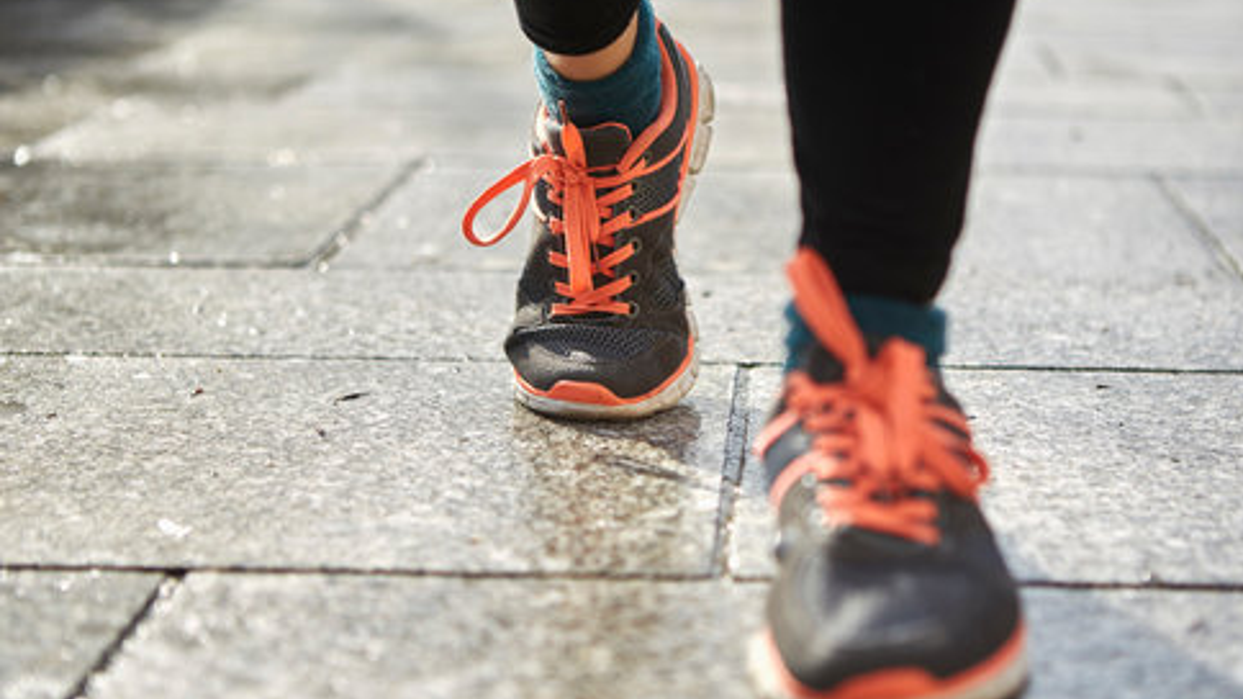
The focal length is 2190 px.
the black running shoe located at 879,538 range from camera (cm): 91.2
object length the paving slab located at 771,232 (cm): 63.5
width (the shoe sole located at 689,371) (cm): 9.6
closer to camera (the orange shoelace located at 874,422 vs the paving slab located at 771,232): orange shoelace
